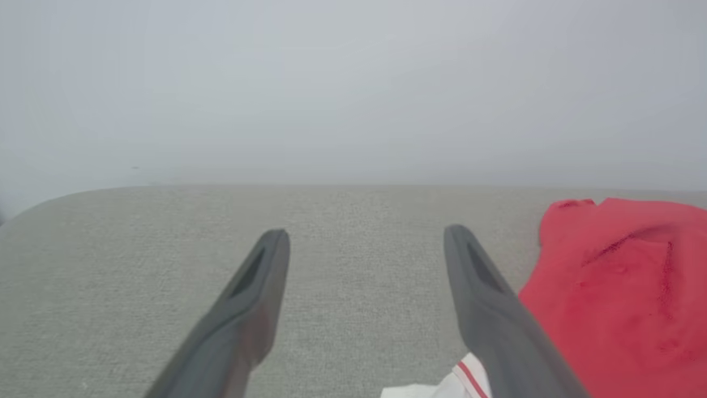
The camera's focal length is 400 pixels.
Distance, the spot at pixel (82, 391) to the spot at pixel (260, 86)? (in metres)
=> about 0.434 metres
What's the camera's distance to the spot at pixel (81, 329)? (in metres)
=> about 0.285 metres
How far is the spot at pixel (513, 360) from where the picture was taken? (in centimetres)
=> about 6.4 centimetres
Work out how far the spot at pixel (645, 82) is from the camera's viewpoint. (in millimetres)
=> about 562 millimetres
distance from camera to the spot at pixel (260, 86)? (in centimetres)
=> about 57.8 centimetres
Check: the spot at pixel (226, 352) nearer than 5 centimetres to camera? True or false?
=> false
